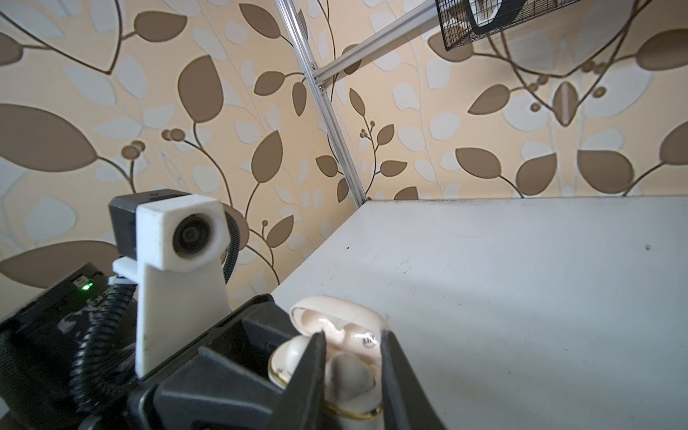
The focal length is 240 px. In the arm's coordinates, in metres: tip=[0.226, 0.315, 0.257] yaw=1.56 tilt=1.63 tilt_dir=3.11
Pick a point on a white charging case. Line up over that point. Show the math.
White charging case: at (323, 320)
Where the gripper would land: (353, 352)
Offset right in the image: about -0.013 m
Offset up in the image: about 0.017 m
Image right, in the arm's axes = (cos(yaw), sin(yaw)) = (cos(1.56), sin(1.56)) = (0.011, 1.000)
Image up, in the arm's axes = (-sin(yaw), cos(yaw)) = (-1.000, 0.011)
Move = offset right * image right + offset up * image up = -0.013 * (0.011, 1.000) + 0.017 * (-1.000, 0.011) = (-0.017, -0.013) m
Target = tip + move = (0.226, 0.315) + (-0.017, -0.013) = (0.209, 0.302) m
Distance to move = sqrt((-0.017)^2 + (-0.013)^2) = 0.021 m
Lined up already (within 0.02 m)? 0.021 >= 0.02, so no
